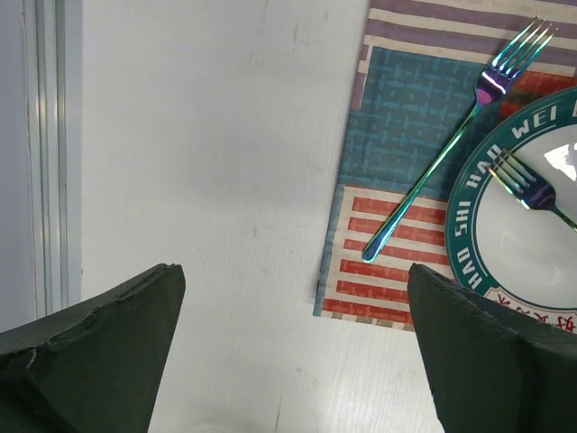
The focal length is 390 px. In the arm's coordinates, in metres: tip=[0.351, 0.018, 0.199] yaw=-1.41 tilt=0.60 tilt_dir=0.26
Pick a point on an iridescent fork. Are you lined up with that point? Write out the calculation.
Iridescent fork: at (520, 51)
Where the gripper would land if lowered straight down: (310, 181)
Gap right in the image ≈ 0.151 m
Gap up in the image ≈ 0.098 m
Image right, in the arm's axes = (cos(yaw), sin(yaw)) = (cos(-1.41), sin(-1.41)) = (0.160, -0.987)
Image up, in the arm's axes = (-sin(yaw), cos(yaw)) = (0.987, 0.160)
Move = gap right × image right + gap up × image up = 0.151 × (0.160, -0.987) + 0.098 × (0.987, 0.160) = (0.121, -0.133) m
New position = tip + move = (0.351, 0.018) + (0.121, -0.133) = (0.472, -0.115) m
Length of the move = √(0.121² + (-0.133)²) = 0.180 m
Lined up (within 0.02 m)? 0.180 ≥ 0.02, so no
